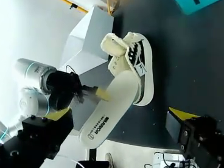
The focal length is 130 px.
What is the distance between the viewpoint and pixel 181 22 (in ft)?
1.036

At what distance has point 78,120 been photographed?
0.712 meters

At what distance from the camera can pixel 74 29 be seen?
80.5cm

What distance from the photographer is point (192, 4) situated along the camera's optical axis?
0.255m

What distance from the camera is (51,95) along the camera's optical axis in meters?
0.316

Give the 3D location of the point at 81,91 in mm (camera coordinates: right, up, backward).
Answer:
(-84, -21, -351)

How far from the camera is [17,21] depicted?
51.35 inches

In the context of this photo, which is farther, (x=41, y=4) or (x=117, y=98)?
(x=41, y=4)

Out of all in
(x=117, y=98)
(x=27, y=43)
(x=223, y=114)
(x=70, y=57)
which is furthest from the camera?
(x=27, y=43)

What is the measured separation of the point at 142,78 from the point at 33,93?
1.123 feet

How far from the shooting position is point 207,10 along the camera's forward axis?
24.3 centimetres

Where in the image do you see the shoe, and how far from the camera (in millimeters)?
(134, 64), 341 millimeters

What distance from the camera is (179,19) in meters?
0.323

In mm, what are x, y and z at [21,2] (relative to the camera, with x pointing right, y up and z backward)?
(-1462, 1174, -1309)

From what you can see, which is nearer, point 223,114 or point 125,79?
point 223,114

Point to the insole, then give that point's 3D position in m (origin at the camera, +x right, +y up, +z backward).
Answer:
(107,115), at (-0.012, -0.079, -0.308)

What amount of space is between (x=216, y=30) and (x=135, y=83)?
0.859 feet

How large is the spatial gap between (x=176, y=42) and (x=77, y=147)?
5.897ft

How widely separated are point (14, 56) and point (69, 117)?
1.733m
